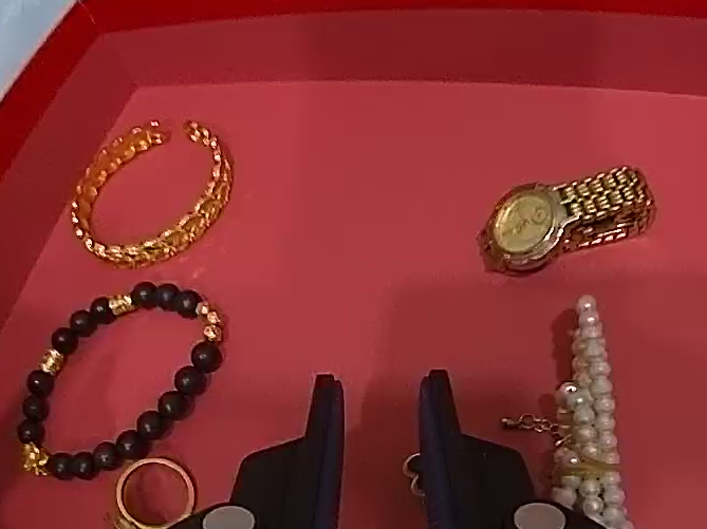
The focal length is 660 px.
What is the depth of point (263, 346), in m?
0.170
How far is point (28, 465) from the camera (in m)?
0.160
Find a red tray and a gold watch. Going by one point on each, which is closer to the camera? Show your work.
Red tray: pixel (378, 99), depth ≈ 20.7 cm
Gold watch: pixel (537, 219), depth ≈ 15.8 cm
Compare the depths: 15.8 < 20.7
Closer to the camera: gold watch
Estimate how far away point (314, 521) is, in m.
0.082
